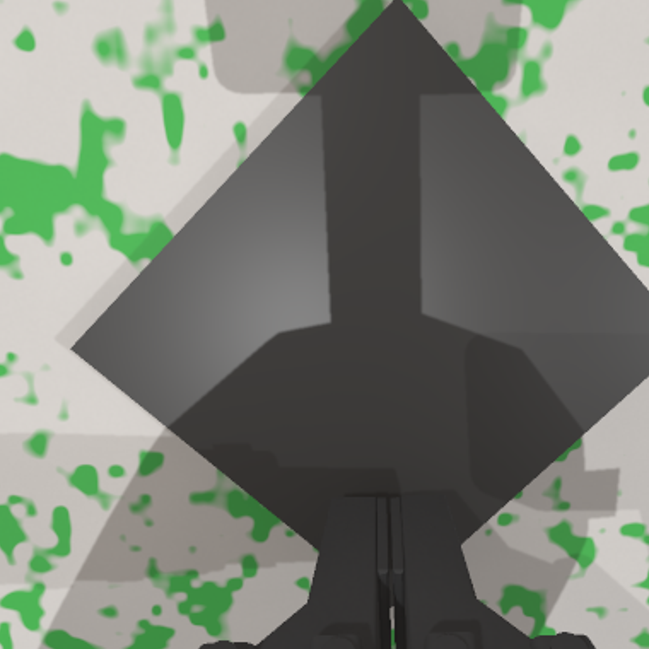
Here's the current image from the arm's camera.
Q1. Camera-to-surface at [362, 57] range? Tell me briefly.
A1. It's 0.091 m away.

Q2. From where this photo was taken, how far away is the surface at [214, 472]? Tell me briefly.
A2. 0.111 m, roughly.

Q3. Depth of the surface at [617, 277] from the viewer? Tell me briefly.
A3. Close to 0.098 m.

